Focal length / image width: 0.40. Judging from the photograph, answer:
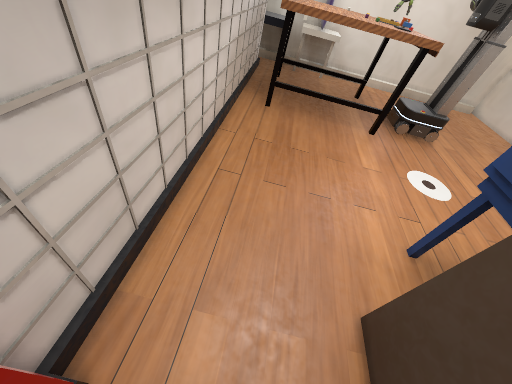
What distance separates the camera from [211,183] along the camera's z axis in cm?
120.6

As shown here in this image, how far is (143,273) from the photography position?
813 millimetres

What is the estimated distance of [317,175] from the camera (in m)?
1.45

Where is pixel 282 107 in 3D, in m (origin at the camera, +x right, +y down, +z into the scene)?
(0.254, -0.810, 2.097)

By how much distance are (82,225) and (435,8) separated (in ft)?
13.18

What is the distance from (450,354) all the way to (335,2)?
140.81 inches

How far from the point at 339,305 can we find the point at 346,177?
2.886ft

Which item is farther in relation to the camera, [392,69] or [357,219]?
[392,69]

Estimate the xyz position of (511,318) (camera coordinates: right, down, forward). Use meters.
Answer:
(0.479, 0.237, 0.410)

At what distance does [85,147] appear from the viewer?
498 mm

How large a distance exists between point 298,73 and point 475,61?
5.886 ft

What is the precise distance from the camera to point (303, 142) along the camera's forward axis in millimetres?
1712

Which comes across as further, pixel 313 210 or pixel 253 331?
pixel 313 210

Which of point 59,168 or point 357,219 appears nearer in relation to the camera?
point 59,168

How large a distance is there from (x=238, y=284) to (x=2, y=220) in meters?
0.68

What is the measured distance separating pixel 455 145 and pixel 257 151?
2211mm

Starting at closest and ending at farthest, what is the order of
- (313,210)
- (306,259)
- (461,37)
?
(306,259)
(313,210)
(461,37)

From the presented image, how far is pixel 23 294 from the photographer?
44.9 centimetres

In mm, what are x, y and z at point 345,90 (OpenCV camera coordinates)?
(1170, -1326, 2859)

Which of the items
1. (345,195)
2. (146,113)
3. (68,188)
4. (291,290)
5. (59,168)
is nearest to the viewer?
(59,168)

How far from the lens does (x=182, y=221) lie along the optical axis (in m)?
1.00

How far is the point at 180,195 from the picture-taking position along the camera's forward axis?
3.625ft

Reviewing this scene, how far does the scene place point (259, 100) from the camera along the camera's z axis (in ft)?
6.91
